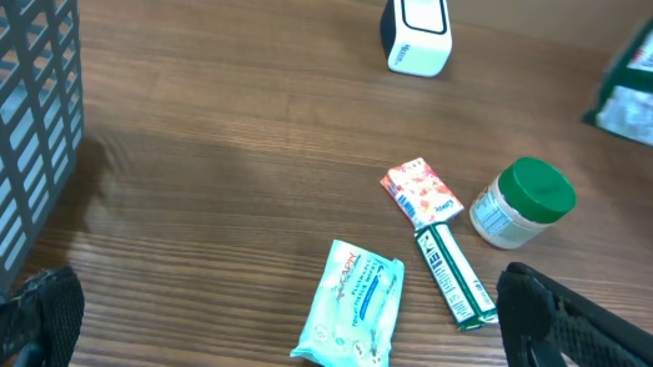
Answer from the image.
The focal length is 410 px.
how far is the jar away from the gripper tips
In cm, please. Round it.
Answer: 36 centimeters.
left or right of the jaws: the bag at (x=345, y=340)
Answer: Right.
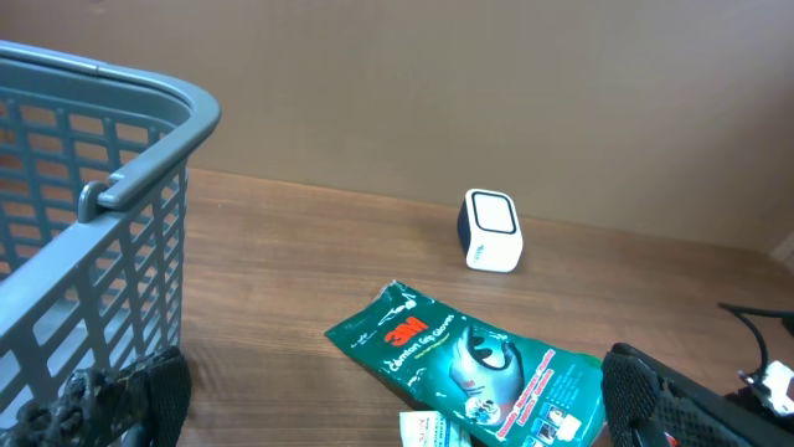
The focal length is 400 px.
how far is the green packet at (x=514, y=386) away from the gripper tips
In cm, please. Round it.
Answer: 34 centimeters.
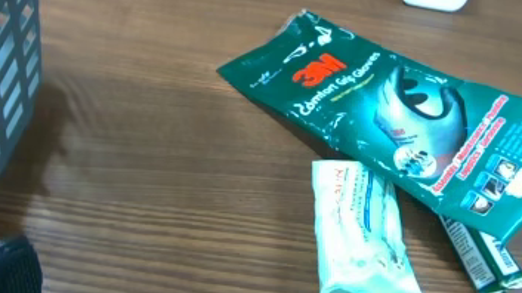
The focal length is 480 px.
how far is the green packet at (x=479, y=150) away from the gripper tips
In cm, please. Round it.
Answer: 31 centimeters.
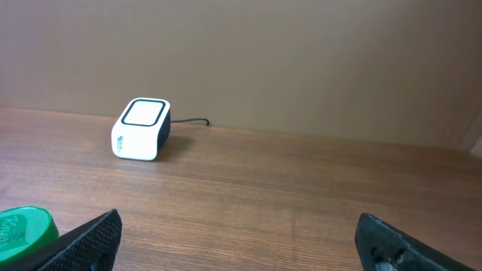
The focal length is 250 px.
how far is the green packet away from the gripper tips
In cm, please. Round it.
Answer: 22 centimeters.
